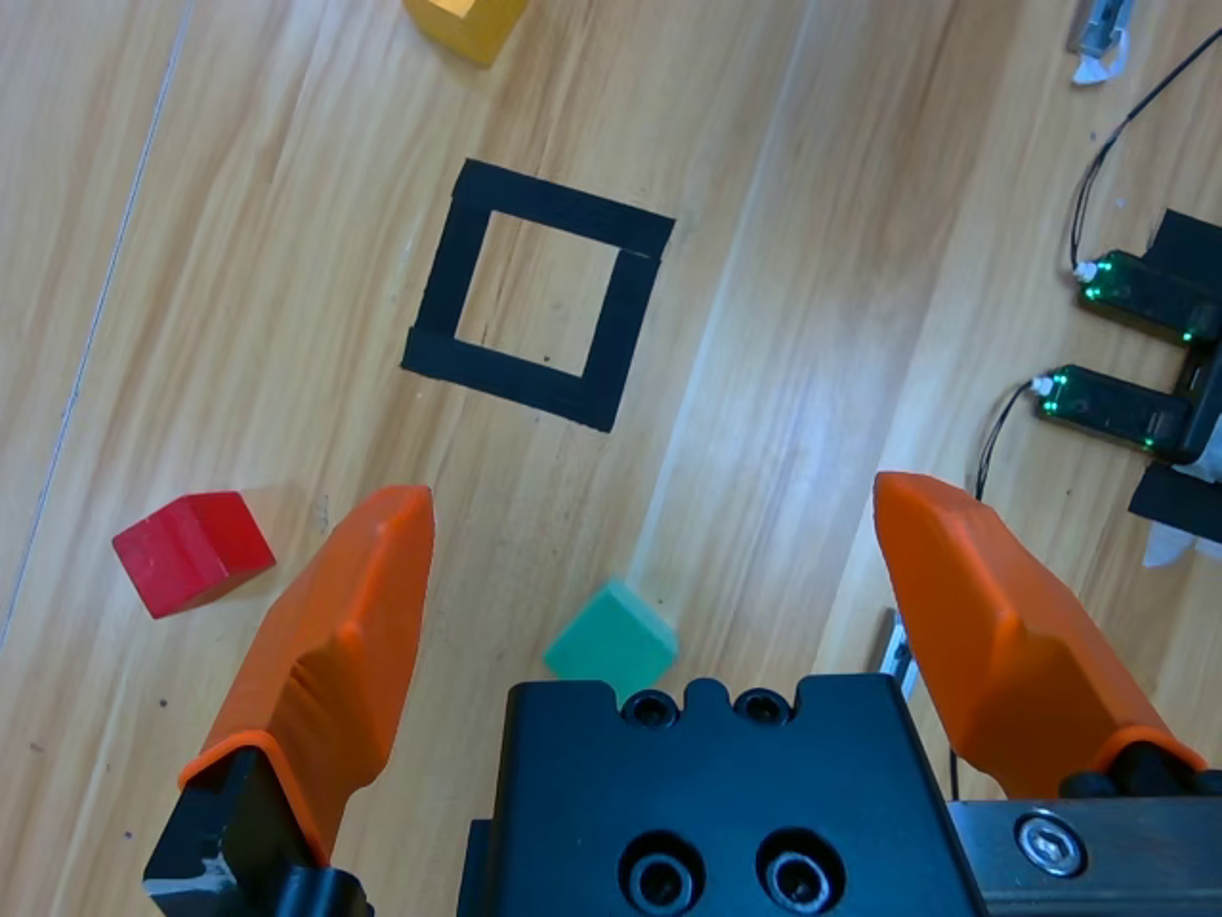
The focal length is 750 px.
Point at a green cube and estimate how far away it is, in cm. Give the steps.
Pixel: (611, 640)
Endpoints: (576, 616), (654, 682)
Span in pixels = √((654 − 576)² + (682 − 616)²) = 102 px
Actual span ≈ 4.1 cm
Distance from the camera = focal length × actual span ÷ span in pixels = 750 × 4.1 ÷ 102 = 30.1 cm
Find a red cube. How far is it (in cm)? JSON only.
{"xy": [191, 551], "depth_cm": 31.7}
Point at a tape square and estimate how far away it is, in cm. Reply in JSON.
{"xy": [537, 291], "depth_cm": 34.6}
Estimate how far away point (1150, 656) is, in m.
0.324
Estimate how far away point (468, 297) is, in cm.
34.9
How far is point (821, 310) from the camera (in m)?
0.336
